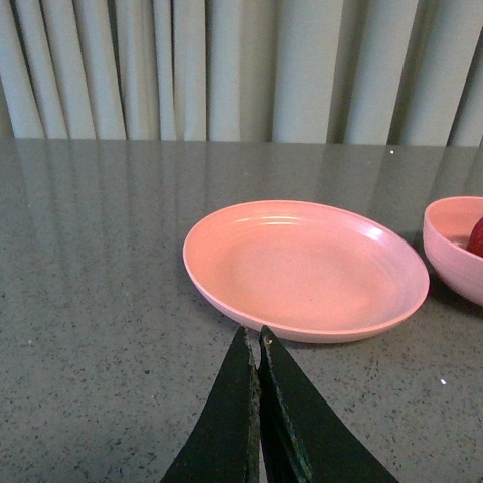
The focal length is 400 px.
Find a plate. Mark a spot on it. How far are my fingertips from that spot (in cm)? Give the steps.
Where the fingertips would meet: pixel (244, 331), depth: about 10.2 cm
Plate: pixel (315, 272), depth: about 35.7 cm
Forward = object depth - fingertip depth = 35.7 - 10.2 = 25.5 cm
Right of the fingertips: about 8.6 cm
Down from the fingertips: about 0.1 cm
Straight-line distance = sqrt(forward^2 + right^2 + down^2) = sqrt(25.5^2 + 8.6^2 + 0.1^2) = 26.9 cm
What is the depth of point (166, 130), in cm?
71.2
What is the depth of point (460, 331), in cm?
30.1
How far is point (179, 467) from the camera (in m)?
0.059
